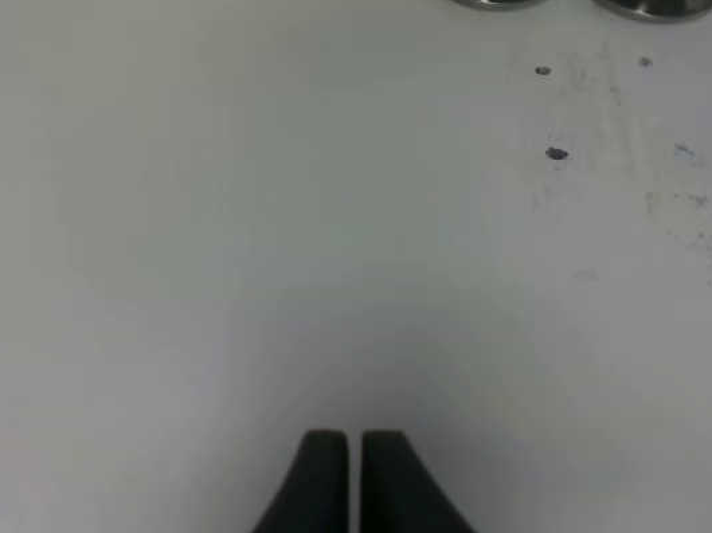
Judging by eye, the point at (516, 381) is 33.9 centimeters from the camera.
Ranking the point at (579, 404) and the point at (102, 159) by depth, the farther comes out as the point at (102, 159).
From the camera's viewpoint, the closer of the point at (310, 89) and the point at (438, 402) is the point at (438, 402).
The camera depth at the point at (175, 26) is 44.9 centimeters.
